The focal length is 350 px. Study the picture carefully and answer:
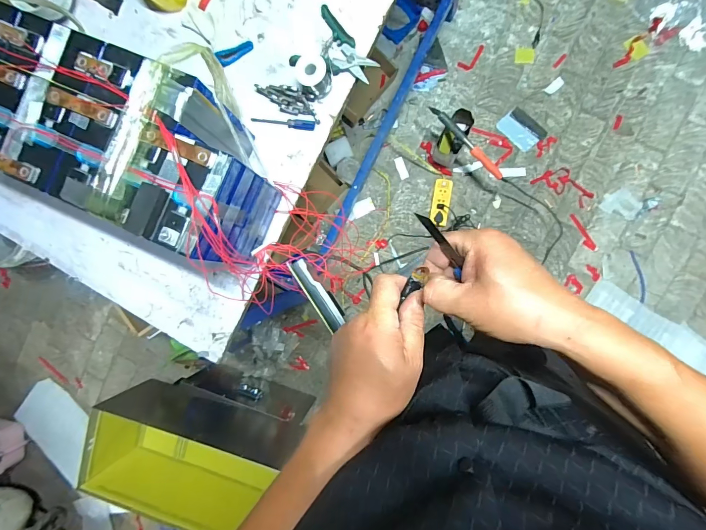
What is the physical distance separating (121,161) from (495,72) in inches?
50.66

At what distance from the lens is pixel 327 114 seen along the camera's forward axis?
643 millimetres

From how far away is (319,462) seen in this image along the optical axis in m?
0.293

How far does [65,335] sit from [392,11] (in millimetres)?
1883

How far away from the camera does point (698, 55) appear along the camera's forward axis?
1185mm

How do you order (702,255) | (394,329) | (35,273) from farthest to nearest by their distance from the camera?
(35,273), (702,255), (394,329)

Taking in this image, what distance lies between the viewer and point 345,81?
2.102 ft

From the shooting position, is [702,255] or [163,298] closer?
[163,298]

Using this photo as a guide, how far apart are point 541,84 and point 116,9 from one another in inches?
50.59

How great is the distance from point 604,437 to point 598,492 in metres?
0.096

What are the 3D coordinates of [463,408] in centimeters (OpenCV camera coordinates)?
(9.2, 11.9, 29.2)

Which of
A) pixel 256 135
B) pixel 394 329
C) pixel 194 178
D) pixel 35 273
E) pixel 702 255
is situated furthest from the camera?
pixel 35 273

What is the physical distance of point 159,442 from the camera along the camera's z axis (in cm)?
122.3

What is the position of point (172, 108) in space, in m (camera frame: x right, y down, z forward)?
(-0.243, -0.210, 0.474)

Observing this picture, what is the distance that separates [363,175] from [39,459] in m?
1.932

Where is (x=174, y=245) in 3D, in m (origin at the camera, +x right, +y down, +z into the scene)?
(-0.237, -0.025, 0.468)

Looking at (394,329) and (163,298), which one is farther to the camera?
(163,298)

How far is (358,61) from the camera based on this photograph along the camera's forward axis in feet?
2.031

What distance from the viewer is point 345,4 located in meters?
0.637

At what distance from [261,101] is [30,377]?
5.913 feet

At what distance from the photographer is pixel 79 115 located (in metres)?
0.493

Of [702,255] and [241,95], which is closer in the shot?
[241,95]

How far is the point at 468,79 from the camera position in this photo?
130.1cm
